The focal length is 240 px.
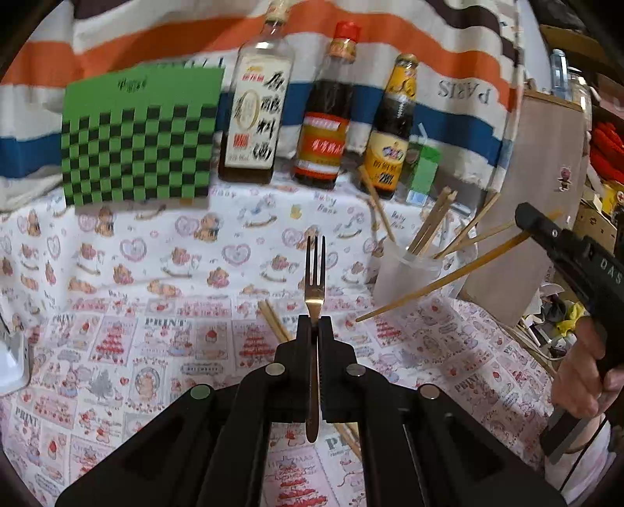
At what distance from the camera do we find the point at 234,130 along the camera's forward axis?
239 mm

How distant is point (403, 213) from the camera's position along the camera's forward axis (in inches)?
14.08

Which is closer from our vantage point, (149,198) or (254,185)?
(149,198)

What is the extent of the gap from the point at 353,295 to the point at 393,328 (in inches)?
3.44

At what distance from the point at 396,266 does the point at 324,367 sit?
0.27 meters

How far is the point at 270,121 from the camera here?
24.5 cm

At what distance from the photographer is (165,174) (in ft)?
0.62

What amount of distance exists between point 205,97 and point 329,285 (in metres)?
0.31

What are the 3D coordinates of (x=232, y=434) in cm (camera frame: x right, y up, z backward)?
(-2.1, -4.6, -4.9)

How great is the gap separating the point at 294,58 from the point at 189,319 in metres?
0.36

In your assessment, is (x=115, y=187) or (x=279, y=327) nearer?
(x=115, y=187)

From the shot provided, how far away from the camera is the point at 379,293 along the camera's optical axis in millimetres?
361

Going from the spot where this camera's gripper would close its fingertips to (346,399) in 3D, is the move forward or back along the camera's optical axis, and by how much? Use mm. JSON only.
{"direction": "back", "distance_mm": 61}

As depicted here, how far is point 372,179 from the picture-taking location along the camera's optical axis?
34.0 cm

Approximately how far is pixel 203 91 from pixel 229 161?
0.10 metres

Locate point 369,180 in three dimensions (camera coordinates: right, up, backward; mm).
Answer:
(83, 112, -317)

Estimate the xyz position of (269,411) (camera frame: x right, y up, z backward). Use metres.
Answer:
(-0.013, -0.048, -0.065)

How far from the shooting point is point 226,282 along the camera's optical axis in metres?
0.31

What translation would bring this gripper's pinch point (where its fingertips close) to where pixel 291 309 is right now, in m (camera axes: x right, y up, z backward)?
(-0.026, -0.032, -0.191)

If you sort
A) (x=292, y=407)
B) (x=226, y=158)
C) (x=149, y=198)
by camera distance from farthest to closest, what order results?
(x=226, y=158) → (x=149, y=198) → (x=292, y=407)

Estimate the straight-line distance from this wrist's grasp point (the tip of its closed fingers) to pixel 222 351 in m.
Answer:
0.15

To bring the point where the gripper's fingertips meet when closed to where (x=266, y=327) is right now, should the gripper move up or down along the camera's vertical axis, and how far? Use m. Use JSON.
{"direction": "down", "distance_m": 0.047}

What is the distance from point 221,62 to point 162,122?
18.4cm

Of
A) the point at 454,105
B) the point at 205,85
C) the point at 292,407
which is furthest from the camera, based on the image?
the point at 454,105

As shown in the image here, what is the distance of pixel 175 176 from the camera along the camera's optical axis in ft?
0.64

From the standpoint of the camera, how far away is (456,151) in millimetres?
337
